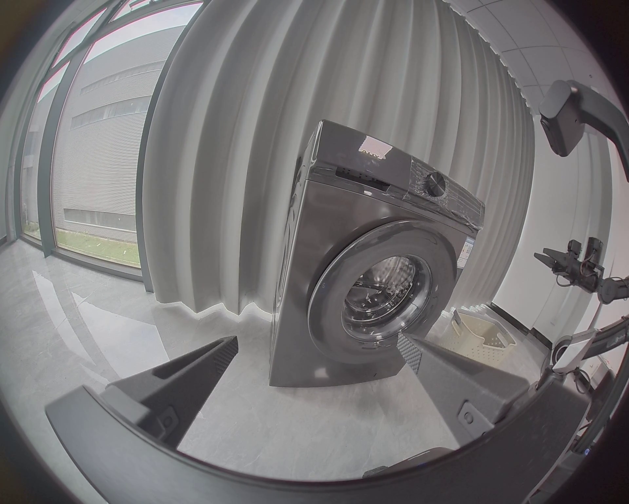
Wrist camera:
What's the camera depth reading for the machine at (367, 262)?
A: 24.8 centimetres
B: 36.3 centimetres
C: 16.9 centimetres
B: 36.3 centimetres
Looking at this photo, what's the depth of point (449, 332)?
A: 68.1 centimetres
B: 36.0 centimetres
A: 68.1 centimetres
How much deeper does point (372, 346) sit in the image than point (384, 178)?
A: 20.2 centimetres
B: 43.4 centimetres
A: 20.2 centimetres
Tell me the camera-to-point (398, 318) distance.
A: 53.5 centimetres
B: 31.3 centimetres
A: 53.5 centimetres
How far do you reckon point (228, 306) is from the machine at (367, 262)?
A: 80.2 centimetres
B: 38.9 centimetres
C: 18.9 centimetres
A: 80.2 centimetres
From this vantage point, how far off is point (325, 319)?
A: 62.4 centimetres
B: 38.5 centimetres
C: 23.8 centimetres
B: 38.5 centimetres
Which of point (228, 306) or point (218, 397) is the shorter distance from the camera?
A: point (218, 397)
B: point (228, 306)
A: point (218, 397)
